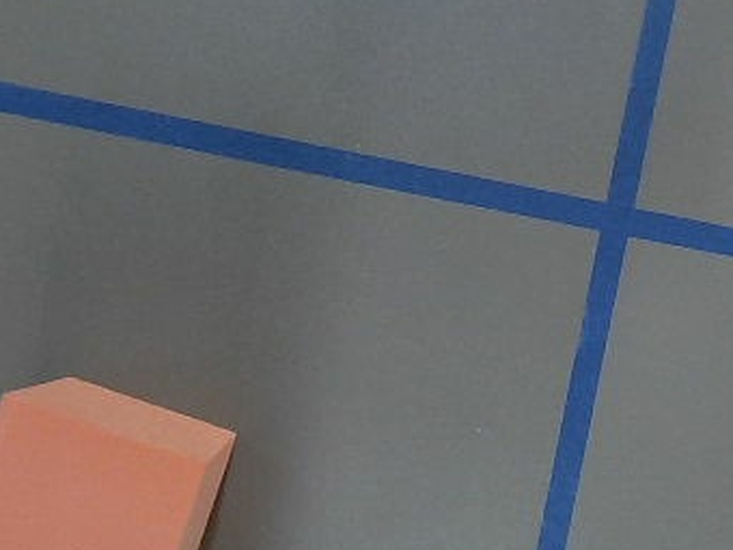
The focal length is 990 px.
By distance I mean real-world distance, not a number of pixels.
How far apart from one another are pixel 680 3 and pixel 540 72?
55 mm

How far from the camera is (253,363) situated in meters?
0.345

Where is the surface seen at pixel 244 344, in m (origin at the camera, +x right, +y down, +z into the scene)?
(-0.042, 0.024, 0.345)

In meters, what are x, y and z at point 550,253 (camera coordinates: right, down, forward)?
(0.064, -0.007, 0.345)

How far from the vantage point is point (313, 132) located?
0.347 meters

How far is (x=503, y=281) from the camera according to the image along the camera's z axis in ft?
1.131

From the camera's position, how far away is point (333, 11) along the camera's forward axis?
348 mm

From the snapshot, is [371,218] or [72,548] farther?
[371,218]

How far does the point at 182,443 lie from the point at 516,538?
123 mm

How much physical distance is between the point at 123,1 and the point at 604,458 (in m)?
0.229

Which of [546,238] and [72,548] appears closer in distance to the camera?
[72,548]

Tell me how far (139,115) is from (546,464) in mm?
185

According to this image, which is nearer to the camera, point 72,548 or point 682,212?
point 72,548

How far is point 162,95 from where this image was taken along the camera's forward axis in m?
0.348

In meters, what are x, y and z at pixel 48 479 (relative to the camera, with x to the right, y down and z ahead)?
(-0.090, 0.058, 0.283)

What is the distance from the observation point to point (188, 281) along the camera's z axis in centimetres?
34.6

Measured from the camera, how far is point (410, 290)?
0.345 m

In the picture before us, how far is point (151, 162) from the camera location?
347 mm

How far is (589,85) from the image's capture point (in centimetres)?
34.6

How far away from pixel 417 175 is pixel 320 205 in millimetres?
35

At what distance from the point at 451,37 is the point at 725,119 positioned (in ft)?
0.327
